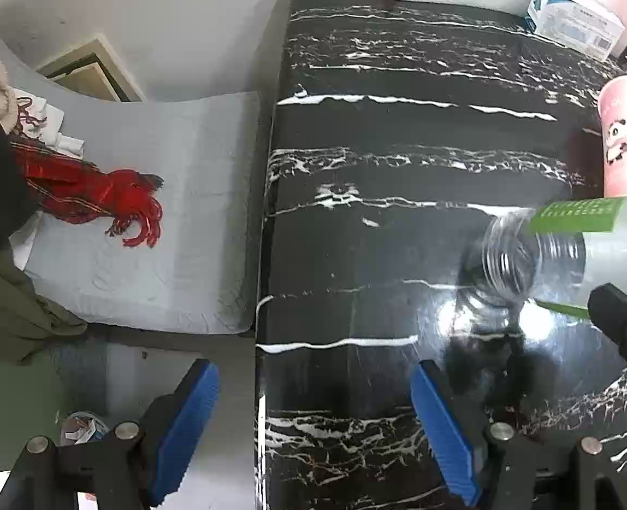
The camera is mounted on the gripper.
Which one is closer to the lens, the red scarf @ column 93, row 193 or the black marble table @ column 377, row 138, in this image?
Looks like the black marble table.
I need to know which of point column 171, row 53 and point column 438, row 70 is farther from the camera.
That's point column 171, row 53.
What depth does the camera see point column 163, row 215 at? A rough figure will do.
It's 58 cm away.
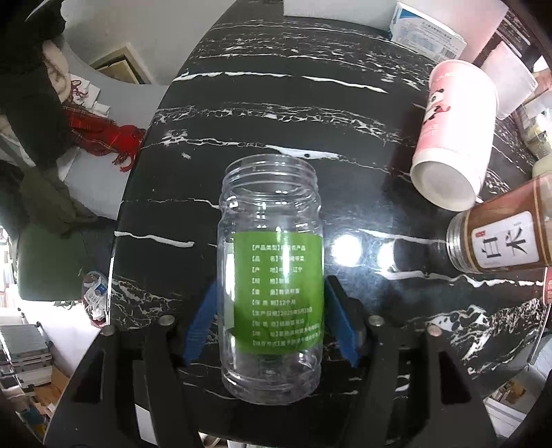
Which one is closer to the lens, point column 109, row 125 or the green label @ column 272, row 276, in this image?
Looks like the green label @ column 272, row 276.
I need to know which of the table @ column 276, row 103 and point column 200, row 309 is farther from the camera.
That's the table @ column 276, row 103.
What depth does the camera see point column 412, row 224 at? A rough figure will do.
It's 15 cm away.
